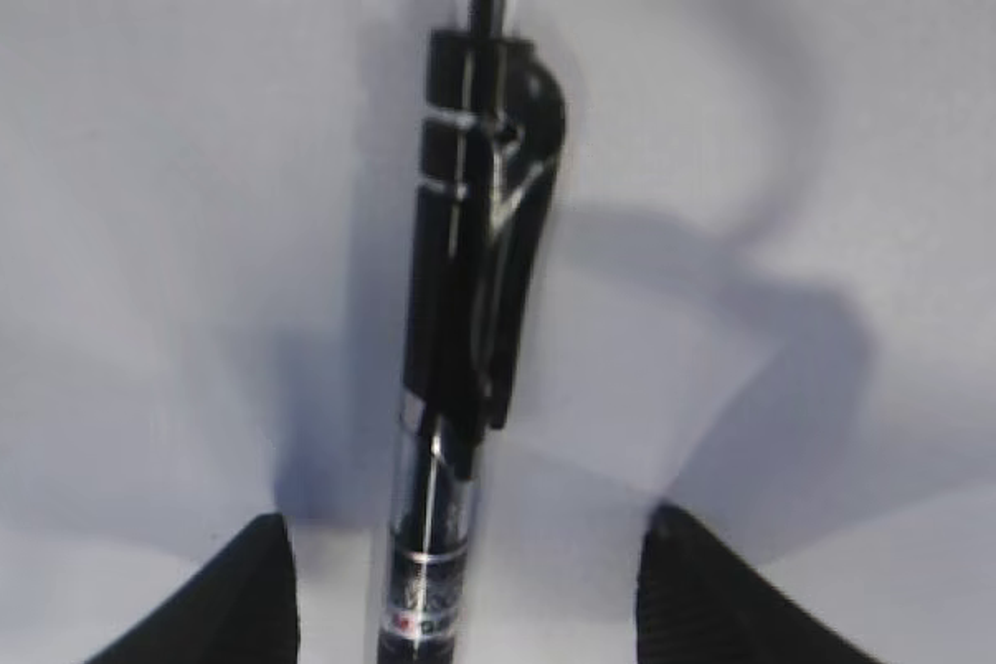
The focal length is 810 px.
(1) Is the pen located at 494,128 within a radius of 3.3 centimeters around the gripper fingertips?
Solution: no
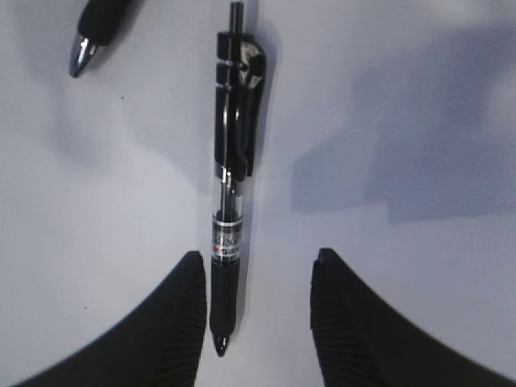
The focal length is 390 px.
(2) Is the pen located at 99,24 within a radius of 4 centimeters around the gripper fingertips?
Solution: no
